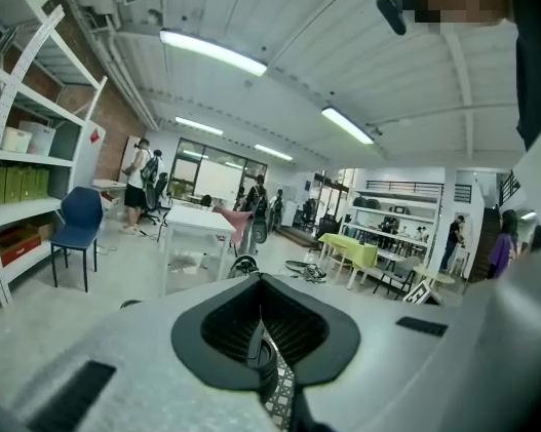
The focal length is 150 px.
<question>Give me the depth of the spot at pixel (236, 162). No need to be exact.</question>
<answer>The spot at pixel (236, 162) sits about 481 cm away.</answer>
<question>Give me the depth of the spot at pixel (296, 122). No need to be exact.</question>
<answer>The spot at pixel (296, 122) sits about 292 cm away.</answer>
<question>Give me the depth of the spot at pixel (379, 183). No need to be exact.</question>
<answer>The spot at pixel (379, 183) sits about 582 cm away.</answer>
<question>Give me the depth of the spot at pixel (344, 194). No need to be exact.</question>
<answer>The spot at pixel (344, 194) sits about 524 cm away.</answer>
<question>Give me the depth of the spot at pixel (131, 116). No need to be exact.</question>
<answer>The spot at pixel (131, 116) sits about 243 cm away.</answer>
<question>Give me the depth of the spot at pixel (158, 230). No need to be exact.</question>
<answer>The spot at pixel (158, 230) sits about 262 cm away.</answer>
